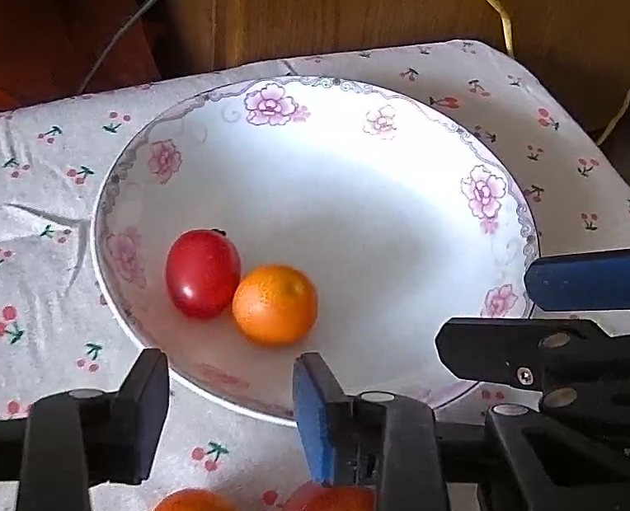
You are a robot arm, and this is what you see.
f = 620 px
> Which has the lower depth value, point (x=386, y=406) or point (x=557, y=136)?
Point (x=386, y=406).
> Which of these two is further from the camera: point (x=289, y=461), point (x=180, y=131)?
Point (x=180, y=131).
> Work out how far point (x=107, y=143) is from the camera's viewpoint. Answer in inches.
About 11.4 inches.
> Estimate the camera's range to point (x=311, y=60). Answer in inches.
About 13.7 inches.
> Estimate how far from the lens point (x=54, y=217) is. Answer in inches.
About 10.4 inches.
